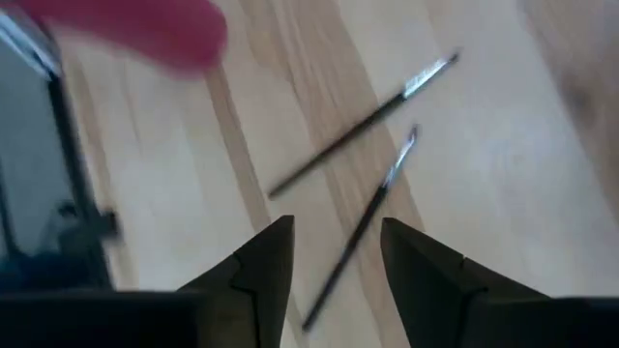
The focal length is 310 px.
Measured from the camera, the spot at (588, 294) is 6.1 inches away.
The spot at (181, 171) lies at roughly 8.8 inches from the camera.
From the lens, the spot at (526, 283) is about 6.4 inches away.
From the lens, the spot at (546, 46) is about 6.4 inches away.
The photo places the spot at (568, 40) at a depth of 6.3 inches.
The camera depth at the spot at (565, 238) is 6.3 inches.
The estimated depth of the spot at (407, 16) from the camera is 7.2 inches.
